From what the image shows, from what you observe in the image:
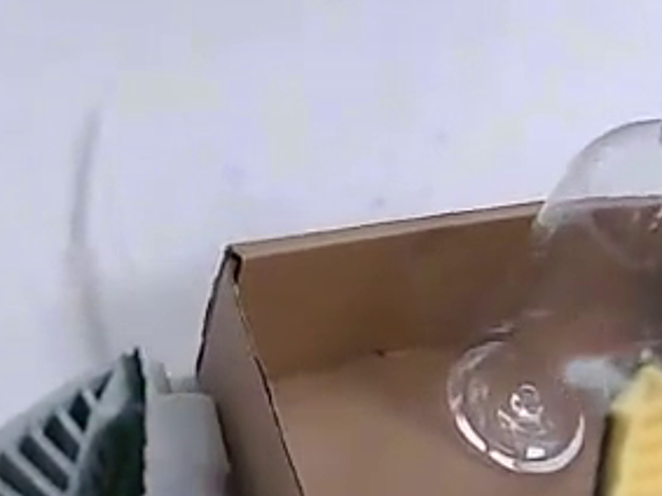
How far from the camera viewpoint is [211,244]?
0.281m

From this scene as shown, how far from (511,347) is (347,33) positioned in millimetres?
119

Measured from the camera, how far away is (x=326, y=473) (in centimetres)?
25.0

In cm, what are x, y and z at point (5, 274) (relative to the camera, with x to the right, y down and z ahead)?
(-8.2, 0.7, 26.0)

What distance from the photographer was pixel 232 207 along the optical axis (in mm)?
290

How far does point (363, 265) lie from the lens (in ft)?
0.799

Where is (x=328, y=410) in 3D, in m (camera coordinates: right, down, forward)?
(-0.001, 0.039, 0.260)

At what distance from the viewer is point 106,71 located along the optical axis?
0.308 metres

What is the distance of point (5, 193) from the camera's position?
274 millimetres

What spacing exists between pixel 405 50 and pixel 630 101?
0.245 ft

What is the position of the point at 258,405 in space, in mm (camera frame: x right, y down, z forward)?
(-15, 32, 216)

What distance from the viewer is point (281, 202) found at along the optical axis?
0.295 meters

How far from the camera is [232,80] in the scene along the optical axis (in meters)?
0.317

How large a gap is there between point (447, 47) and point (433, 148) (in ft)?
0.152

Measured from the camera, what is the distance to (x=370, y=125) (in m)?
0.320

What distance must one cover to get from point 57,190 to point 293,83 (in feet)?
0.276

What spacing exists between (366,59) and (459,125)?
1.44 inches

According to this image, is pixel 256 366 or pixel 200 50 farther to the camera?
pixel 200 50
